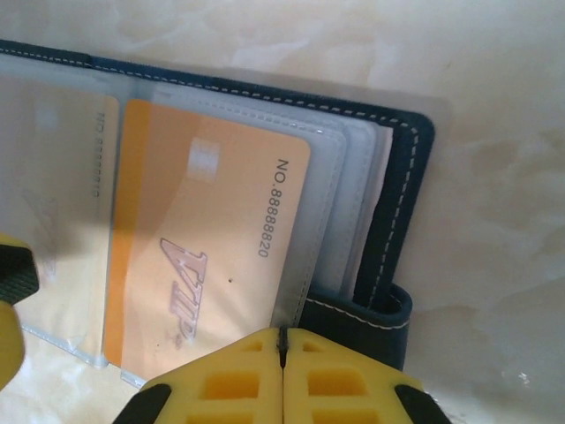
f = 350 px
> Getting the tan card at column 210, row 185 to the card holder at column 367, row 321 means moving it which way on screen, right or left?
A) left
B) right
B
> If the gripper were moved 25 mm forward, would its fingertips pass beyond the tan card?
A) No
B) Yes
B
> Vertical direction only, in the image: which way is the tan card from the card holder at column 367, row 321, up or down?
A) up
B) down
A
